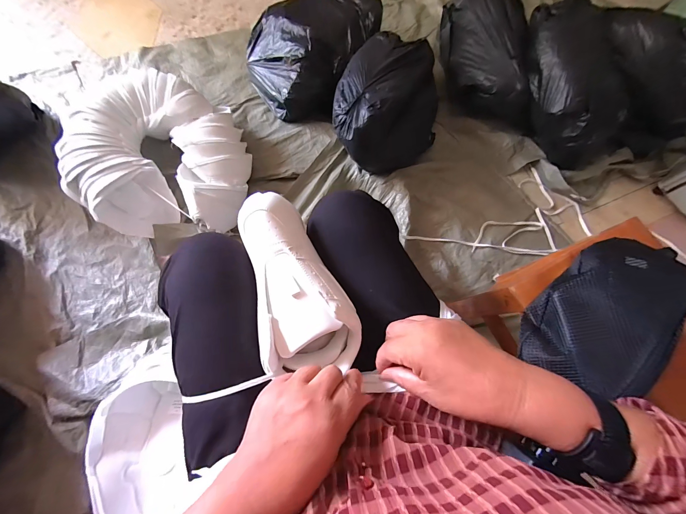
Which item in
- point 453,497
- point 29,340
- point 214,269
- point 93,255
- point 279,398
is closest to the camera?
point 453,497

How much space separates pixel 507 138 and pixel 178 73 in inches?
47.39

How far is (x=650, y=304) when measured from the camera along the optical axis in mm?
347

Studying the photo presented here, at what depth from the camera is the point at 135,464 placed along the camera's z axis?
440 mm

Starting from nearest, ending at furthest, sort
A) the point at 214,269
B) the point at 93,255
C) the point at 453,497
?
the point at 453,497 → the point at 214,269 → the point at 93,255

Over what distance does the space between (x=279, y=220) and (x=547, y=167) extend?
40.13 inches

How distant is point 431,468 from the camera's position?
8.99 inches

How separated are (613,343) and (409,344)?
26.4 cm

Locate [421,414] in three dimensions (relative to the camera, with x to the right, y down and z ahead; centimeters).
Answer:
(7.8, 15.6, 29.0)

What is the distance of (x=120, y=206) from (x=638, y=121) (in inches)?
66.32

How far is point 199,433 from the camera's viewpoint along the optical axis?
31.6 centimetres

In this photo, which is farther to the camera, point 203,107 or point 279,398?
point 203,107

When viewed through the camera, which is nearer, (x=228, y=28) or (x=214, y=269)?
(x=214, y=269)

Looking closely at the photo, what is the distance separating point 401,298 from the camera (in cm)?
35.0

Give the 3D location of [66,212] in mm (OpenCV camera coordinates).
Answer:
(-829, -134, 877)

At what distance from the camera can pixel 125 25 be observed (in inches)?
44.86

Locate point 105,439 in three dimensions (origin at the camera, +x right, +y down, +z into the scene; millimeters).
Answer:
(-358, 277, 442)

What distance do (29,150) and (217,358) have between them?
1.113 metres

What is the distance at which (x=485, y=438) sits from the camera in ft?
0.935

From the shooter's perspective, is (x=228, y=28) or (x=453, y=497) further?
(x=228, y=28)

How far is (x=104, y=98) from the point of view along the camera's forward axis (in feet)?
2.636

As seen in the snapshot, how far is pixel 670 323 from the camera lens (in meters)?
0.335

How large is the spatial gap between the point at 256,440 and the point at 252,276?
0.182 m
